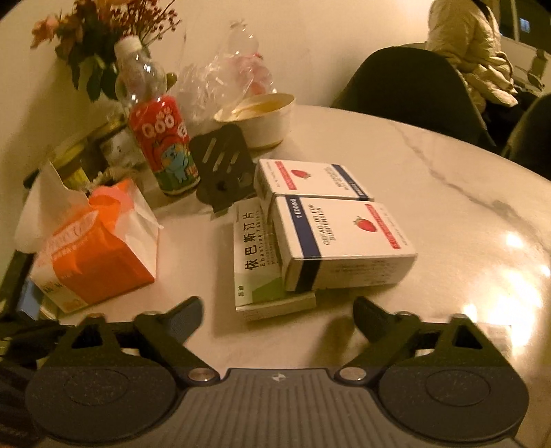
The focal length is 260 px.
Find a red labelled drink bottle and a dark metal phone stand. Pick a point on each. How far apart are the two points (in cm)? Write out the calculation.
Red labelled drink bottle: pixel (162, 145), depth: about 25.1 cm
Dark metal phone stand: pixel (224, 165), depth: about 25.6 cm
Offset across the image: about 7.6 cm
Depth offset = 25.6 - 25.1 = 0.5 cm
Total distance = sqrt(offset across the image^2 + depth offset^2) = sqrt(7.6^2 + 0.5^2) = 7.6 cm
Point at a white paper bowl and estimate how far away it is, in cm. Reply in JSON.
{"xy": [262, 117], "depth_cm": 29.0}
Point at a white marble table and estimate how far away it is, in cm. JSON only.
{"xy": [430, 165], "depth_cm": 25.4}
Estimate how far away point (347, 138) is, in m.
0.33
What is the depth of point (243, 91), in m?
0.35
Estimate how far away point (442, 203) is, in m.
0.21
